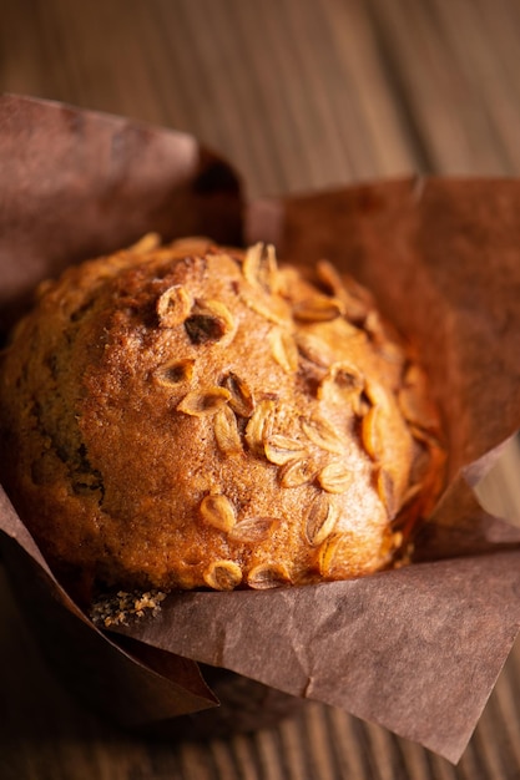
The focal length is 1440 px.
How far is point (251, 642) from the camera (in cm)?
23.2
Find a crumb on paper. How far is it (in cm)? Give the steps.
Pixel: (125, 607)
Opposite edges: (90, 616), (165, 597)
Apparent span = sqrt((165 - 90)^2 + (616 - 597)^2) = 77 px
Real span: about 1.3 cm
Depth = focal length * real span / apparent span = 1440 * 1.3 / 77 = 24.3 cm
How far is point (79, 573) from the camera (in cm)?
25.1
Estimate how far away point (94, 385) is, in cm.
24.9
